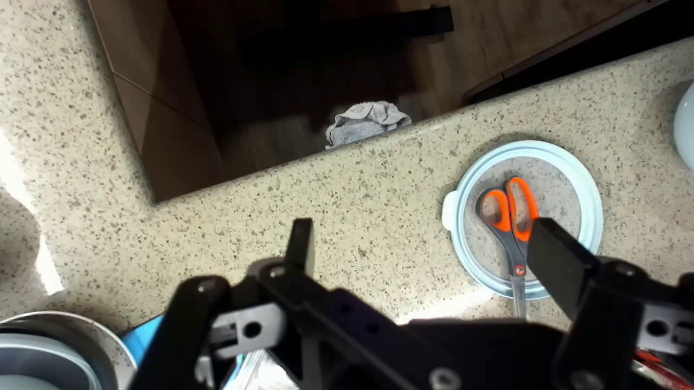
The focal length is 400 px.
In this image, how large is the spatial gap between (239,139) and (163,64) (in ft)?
1.421

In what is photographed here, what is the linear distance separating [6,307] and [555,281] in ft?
1.656

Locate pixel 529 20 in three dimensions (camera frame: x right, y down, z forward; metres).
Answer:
(0.617, -0.601, 1.359)

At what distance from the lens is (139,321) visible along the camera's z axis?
42.3 centimetres

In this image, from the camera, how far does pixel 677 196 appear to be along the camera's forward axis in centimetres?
50.8

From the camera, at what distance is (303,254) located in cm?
12.7

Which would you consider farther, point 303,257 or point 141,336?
point 141,336

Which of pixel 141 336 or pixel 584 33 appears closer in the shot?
pixel 141 336

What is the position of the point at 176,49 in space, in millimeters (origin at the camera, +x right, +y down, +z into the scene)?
(-457, -389, 1053)

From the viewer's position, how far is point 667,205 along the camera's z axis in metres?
0.506

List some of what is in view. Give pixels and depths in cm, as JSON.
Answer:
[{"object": "light blue lid", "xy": [591, 206], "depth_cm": 48.2}]

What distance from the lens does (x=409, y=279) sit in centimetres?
46.2

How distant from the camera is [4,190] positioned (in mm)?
402

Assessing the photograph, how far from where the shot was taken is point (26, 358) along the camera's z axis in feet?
1.114

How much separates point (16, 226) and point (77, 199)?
6.4 cm

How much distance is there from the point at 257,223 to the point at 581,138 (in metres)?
0.402

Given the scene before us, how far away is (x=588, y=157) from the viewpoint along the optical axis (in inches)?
19.28

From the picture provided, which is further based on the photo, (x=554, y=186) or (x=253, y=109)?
(x=253, y=109)
